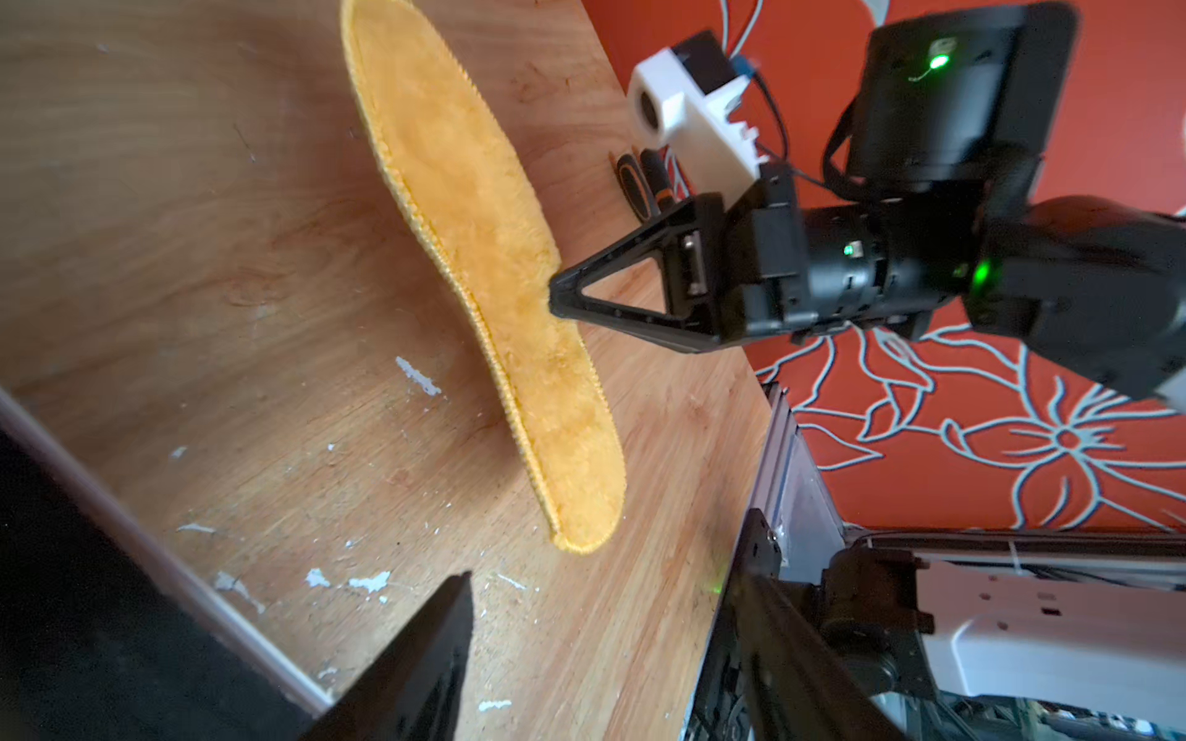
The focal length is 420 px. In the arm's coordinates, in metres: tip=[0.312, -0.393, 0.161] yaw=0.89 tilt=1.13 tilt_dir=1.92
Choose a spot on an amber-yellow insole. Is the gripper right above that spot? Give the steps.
Amber-yellow insole: at (446, 158)
Spot straight below the gripper: (370, 577)
Error right in the picture ≈ -0.031 m (measured in the arm's xy plane; from this camera angle, the point appears right of the landing spot)
Error up in the picture ≈ 0.146 m
Picture right, in the arm's axes = (cos(yaw), sin(yaw)) = (cos(0.89), sin(0.89)) = (0.629, 0.777)
Picture up, in the arm's axes = (-sin(yaw), cos(yaw)) = (-0.777, 0.629)
Move = error right · picture right + error up · picture up = -0.031 · (0.629, 0.777) + 0.146 · (-0.777, 0.629) = (-0.133, 0.068) m
New position = tip + move = (0.312, -0.393) + (-0.133, 0.068) = (0.179, -0.325) m
Distance to move = √((-0.133)² + 0.068²) = 0.149 m
Lined up (within 0.02 m)? 0.149 ≥ 0.02, so no
